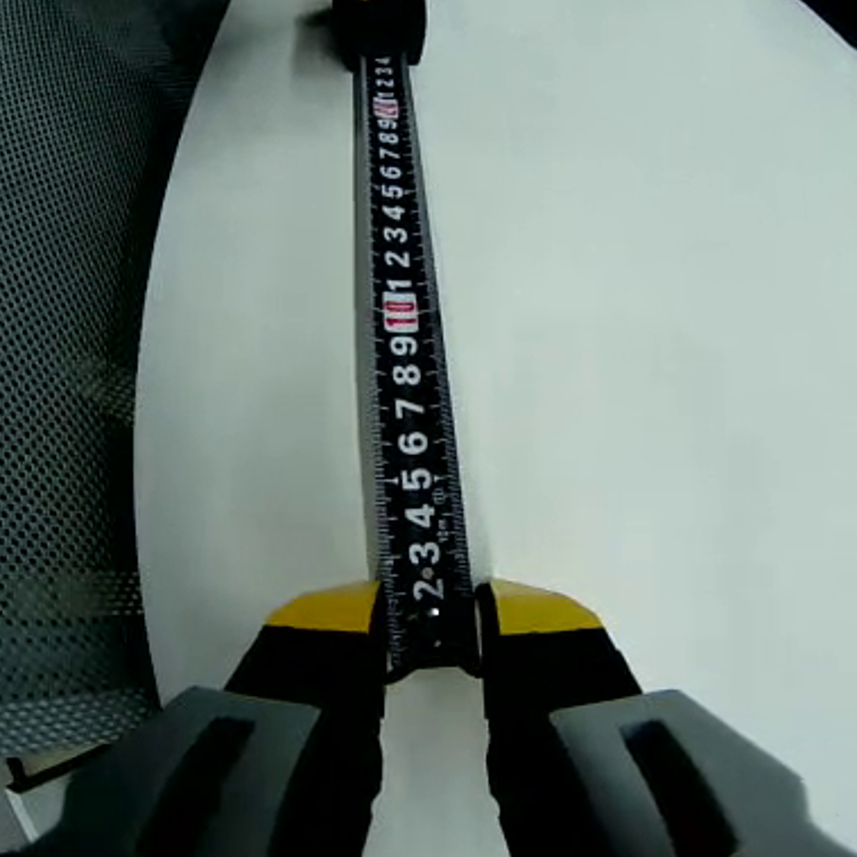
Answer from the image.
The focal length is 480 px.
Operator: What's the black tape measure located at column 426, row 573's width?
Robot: 2 centimeters
